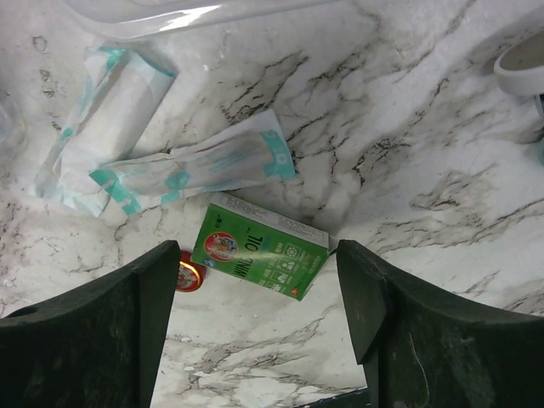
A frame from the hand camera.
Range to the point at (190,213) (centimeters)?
Looks like 16.6 centimeters.

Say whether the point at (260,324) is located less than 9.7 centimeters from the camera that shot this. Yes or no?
no

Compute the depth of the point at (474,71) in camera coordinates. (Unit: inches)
Depth: 4.6 inches.

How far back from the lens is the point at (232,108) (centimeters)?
Depth: 13.3 centimeters.

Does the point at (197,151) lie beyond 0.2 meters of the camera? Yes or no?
no

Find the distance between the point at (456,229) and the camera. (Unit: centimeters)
Its depth is about 15.5 centimeters.

